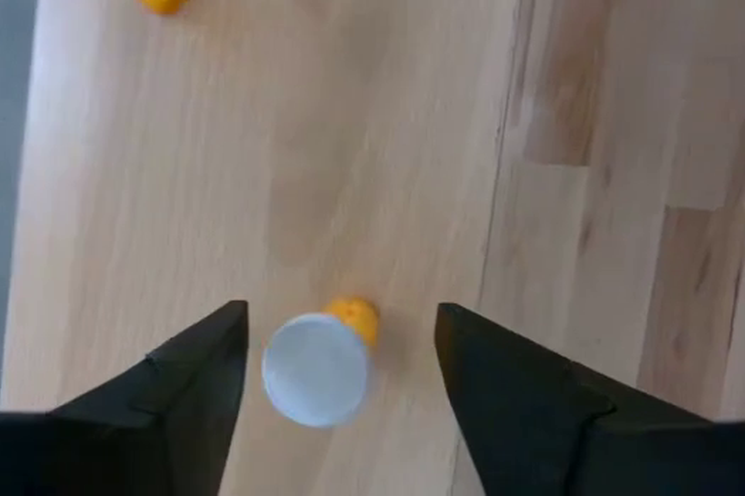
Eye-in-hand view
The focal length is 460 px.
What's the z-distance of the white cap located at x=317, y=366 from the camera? 3.4 inches
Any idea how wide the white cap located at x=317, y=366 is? 0.8 inches
